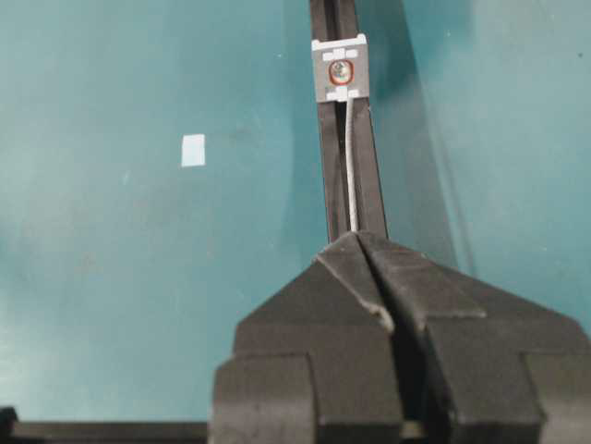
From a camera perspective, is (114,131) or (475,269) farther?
(114,131)

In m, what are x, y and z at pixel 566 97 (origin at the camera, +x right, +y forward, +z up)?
(0.120, 0.263, 0.058)

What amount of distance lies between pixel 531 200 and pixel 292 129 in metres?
0.11

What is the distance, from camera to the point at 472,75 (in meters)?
0.28

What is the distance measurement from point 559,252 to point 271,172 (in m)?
0.12

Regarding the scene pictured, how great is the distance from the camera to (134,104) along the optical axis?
29.4 cm

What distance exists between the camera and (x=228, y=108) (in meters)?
0.28

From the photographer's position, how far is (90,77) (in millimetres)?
308

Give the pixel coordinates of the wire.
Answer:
(351, 166)

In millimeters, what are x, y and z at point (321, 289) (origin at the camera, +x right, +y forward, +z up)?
(5, 103, -10)

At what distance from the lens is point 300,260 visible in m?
0.24

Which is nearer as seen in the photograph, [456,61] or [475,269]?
[475,269]

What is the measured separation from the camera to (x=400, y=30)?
297mm

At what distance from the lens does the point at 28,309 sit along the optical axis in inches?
9.59

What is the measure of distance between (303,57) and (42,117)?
133mm

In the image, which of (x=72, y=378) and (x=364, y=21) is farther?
(x=364, y=21)

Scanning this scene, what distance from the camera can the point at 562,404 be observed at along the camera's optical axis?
0.232 ft

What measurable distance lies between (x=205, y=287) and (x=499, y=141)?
138 millimetres
